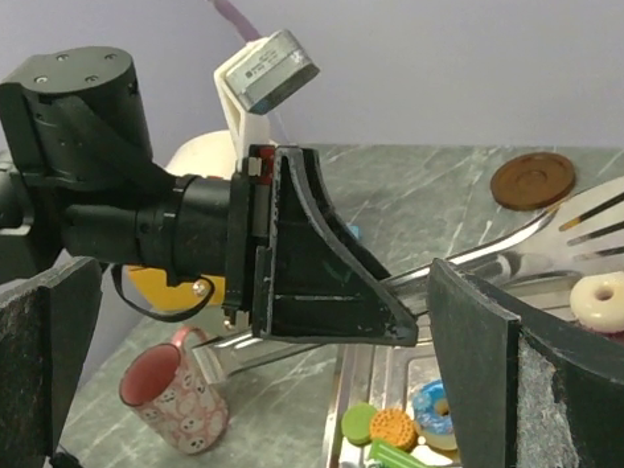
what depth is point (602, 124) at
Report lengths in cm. Roughly 78.2 cm.
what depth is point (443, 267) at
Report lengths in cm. Roughly 13.7 cm.
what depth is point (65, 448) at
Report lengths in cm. Roughly 83.6 cm.
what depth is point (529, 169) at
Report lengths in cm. Roughly 81.3 cm.
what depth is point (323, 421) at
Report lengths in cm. Roughly 67.5 cm.
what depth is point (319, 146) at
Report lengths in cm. Roughly 115.6 cm.
